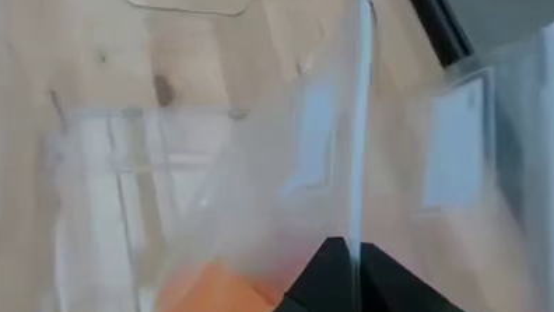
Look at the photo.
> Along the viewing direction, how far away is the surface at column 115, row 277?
From the viewpoint of this photo, the surface at column 115, row 277 is 22.9 centimeters away.
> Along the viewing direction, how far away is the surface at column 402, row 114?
From the viewpoint of this photo, the surface at column 402, row 114 is 33.3 centimeters away.
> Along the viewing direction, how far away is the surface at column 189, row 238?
From the viewpoint of this photo, the surface at column 189, row 238 is 24.8 centimeters away.
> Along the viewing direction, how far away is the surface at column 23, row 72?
From the viewpoint of this photo, the surface at column 23, row 72 is 27.7 centimeters away.
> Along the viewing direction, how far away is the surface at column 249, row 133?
From the viewpoint of this photo, the surface at column 249, row 133 is 28.9 centimeters away.
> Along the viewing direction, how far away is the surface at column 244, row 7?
From the viewpoint of this photo, the surface at column 244, row 7 is 34.8 centimeters away.
